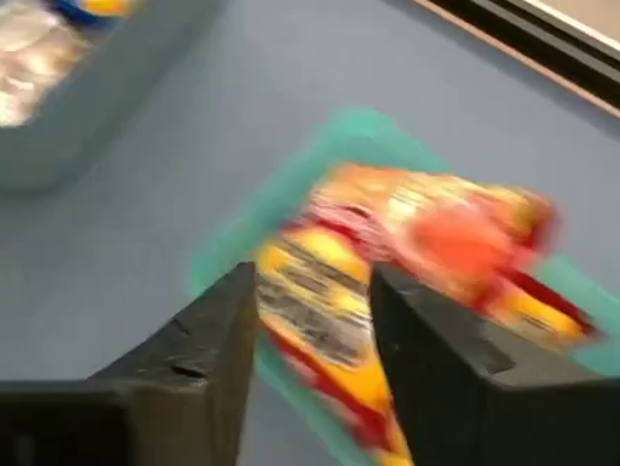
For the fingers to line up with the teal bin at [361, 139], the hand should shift 2.9 cm to the right.
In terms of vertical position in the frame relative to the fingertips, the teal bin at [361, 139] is further up.
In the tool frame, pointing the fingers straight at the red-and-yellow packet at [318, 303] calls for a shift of 0.4 cm to the right and 4.4 cm down.
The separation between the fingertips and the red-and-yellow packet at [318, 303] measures 7.8 cm.
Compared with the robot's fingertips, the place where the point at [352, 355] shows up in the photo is lower.
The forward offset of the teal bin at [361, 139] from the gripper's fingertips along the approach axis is 13.8 cm.
